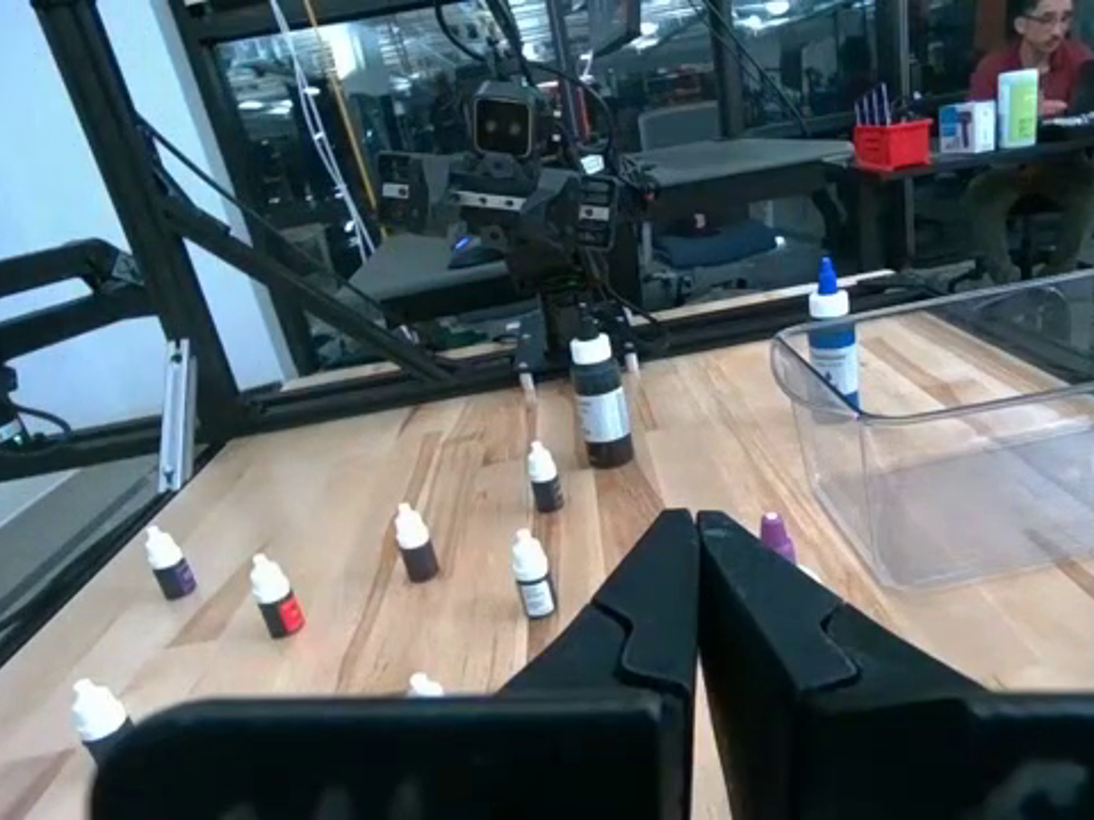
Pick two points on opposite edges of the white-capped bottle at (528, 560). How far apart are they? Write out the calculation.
Physical span ≈ 4.7 cm
Edge pixels: (521, 529), (542, 615)
Apparent span = √((542 − 521)² + (615 − 529)²) = 89 px
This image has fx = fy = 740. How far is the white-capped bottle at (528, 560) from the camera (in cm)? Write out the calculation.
Depth = focal length × physical span ÷ apparent span = 740 × 4.7 ÷ 89 = 39.1 cm
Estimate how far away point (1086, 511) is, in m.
0.362
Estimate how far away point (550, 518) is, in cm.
48.1
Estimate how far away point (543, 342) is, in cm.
76.2
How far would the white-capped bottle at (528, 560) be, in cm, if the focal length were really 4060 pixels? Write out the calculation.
Depth = focal length × physical span ÷ apparent span = 4060 × 4.7 ÷ 89 = 214.4 cm
